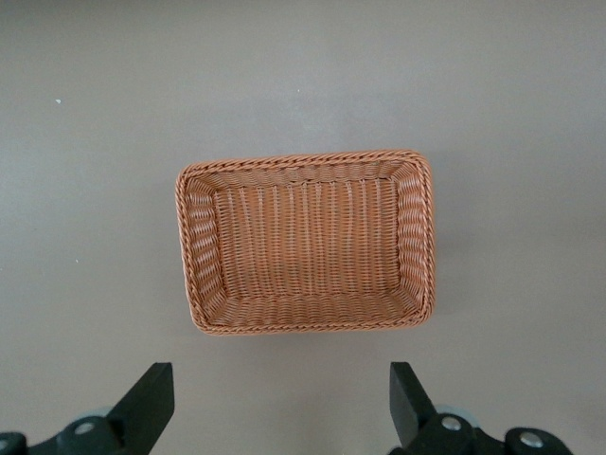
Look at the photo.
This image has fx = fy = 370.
### How far forward along the approach axis does the brown basket at 189,246 sit relative to the gripper's fingertips?
A: 6.8 inches
B: 13.3 inches
B

### In the left-right direction, how far is the brown basket at 189,246 from the fingers?
A: left 5.8 inches
B: right 5.8 inches
A

### My camera shows the brown basket at 189,246; should I move up or down in this frame to point straight at it?
A: up
B: down
A

